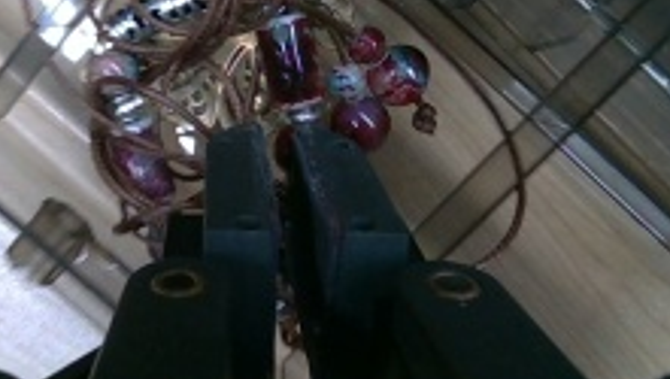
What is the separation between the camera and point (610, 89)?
0.528ft

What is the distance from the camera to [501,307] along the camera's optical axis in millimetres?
71

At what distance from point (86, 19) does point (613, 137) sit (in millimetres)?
122

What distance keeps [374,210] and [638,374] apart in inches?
4.60

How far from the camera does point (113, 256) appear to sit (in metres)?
0.142

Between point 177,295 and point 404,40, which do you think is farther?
point 404,40

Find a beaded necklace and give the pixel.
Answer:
[250, 53]

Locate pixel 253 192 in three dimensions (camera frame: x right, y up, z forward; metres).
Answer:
(-0.011, 0.000, 0.084)

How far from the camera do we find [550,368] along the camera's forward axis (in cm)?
6.3

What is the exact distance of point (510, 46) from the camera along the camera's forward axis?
15.5 centimetres

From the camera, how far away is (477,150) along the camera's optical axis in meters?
0.157

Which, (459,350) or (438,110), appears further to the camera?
(438,110)

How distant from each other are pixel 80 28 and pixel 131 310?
9.2cm

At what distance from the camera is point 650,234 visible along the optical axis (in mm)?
167

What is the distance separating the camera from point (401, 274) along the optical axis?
7.6 centimetres

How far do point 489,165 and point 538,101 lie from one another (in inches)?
0.71

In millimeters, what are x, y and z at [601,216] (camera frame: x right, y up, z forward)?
(60, -6, 164)

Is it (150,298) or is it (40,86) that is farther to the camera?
(40,86)
